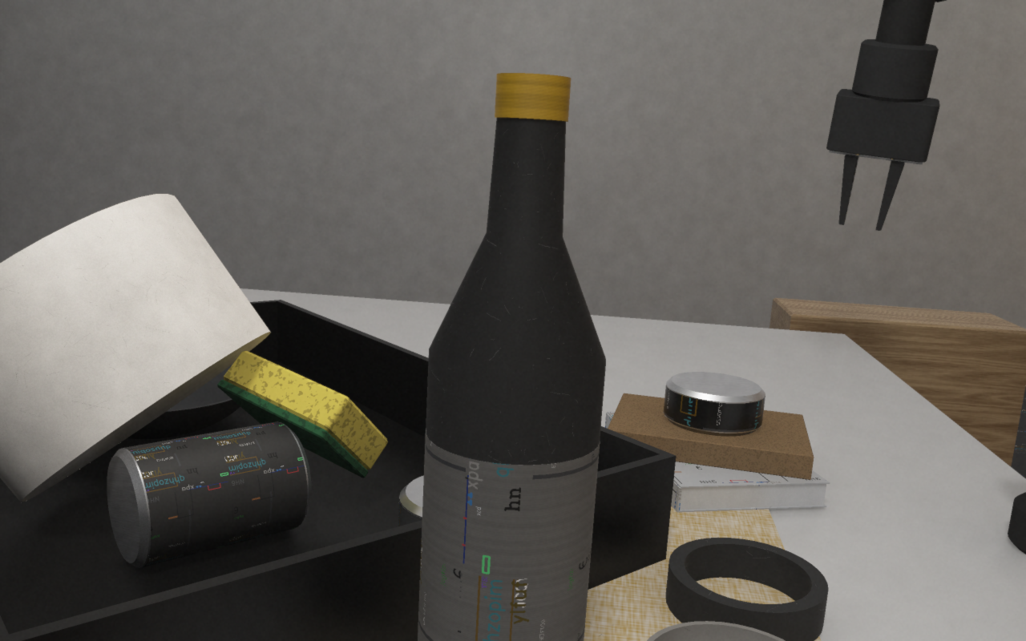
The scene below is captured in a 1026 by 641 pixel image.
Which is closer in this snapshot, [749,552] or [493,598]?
[493,598]

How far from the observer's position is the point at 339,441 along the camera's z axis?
1.920ft

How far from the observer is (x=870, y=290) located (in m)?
3.962

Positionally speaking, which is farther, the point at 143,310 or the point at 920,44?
the point at 920,44

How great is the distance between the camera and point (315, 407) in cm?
58.1

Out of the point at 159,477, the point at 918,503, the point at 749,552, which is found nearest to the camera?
the point at 159,477

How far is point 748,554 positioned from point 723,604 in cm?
8.5

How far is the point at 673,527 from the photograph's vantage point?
65.3cm

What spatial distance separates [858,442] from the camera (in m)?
0.882

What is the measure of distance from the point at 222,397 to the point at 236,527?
1.037 ft

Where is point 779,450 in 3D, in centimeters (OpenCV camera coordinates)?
(21.5, 10.5, 71.0)

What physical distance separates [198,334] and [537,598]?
11.82 inches

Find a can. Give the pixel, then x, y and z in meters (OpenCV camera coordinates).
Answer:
(714, 404), at (0.167, 0.069, 0.729)

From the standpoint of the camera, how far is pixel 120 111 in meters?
3.903

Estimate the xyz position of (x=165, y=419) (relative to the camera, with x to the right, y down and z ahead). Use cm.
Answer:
(-28.5, 8.1, 72.1)

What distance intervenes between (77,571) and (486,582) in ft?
1.029

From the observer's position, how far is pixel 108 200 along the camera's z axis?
3984mm

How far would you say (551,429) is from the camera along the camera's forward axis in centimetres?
34.7
